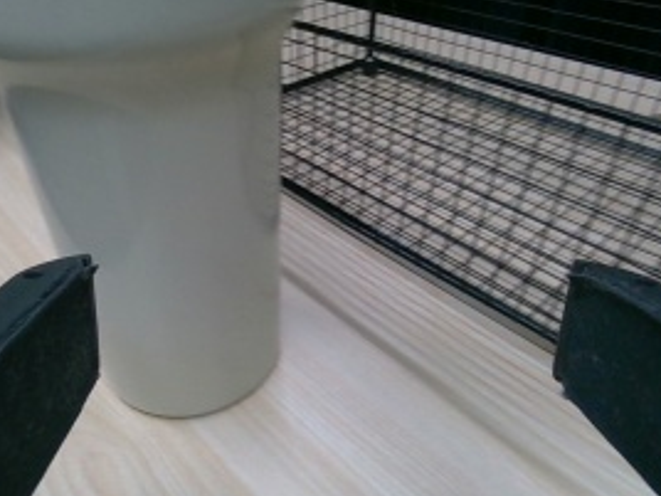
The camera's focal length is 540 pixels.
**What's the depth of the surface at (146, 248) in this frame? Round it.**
15 centimeters.

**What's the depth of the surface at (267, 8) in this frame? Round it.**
12 centimeters.

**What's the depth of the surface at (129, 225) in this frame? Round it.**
14 centimeters.

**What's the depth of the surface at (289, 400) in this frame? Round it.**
21 centimeters.

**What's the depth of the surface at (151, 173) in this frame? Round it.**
14 centimeters.

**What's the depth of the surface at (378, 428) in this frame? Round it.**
20 centimeters.

